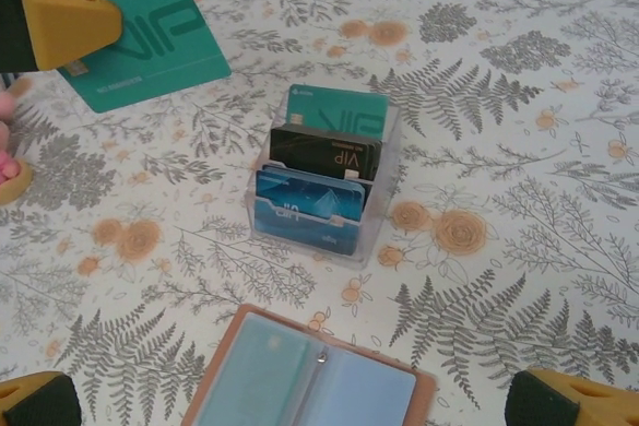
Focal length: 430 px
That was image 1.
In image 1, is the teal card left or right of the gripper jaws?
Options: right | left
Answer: left
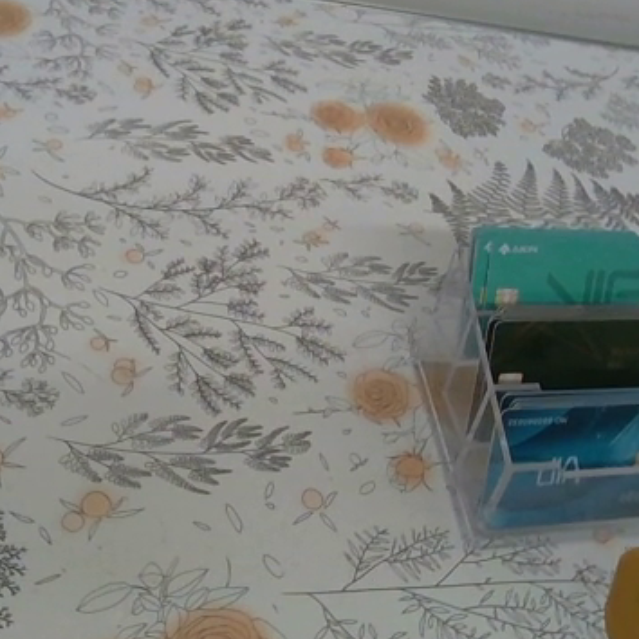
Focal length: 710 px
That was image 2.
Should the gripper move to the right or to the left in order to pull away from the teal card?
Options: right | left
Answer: left
